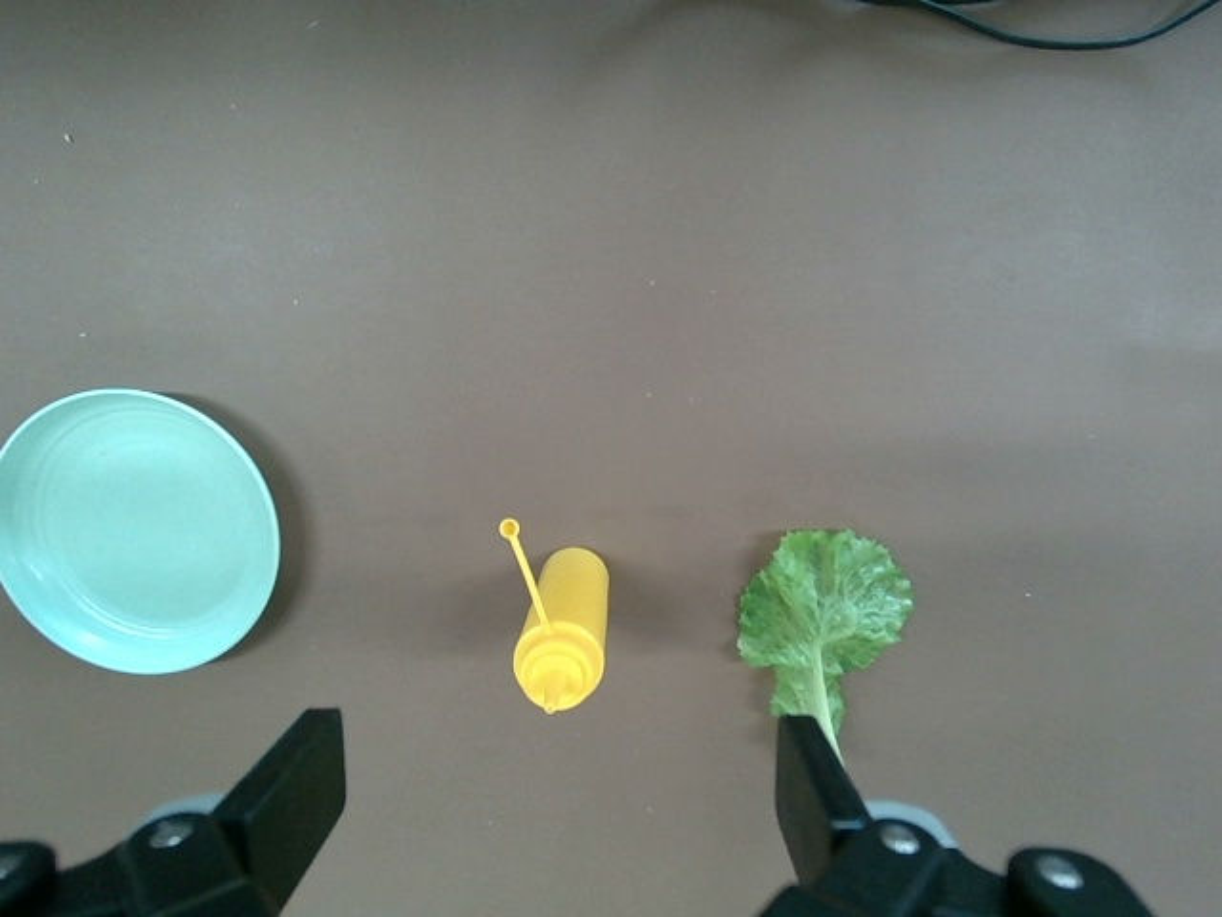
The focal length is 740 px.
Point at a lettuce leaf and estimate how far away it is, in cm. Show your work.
Location: (825, 612)
Edge pixels: (769, 704), (866, 537)
Size in the image = sqrt((866 - 769)^2 + (704 - 537)^2) = 193 px
True size ≈ 13.4 cm
Depth = focal length * true size / size in the image = 740 * 13.4 / 193 = 51.4 cm
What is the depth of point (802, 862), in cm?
12.7
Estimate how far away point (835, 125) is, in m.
0.469
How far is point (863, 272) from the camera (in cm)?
48.4
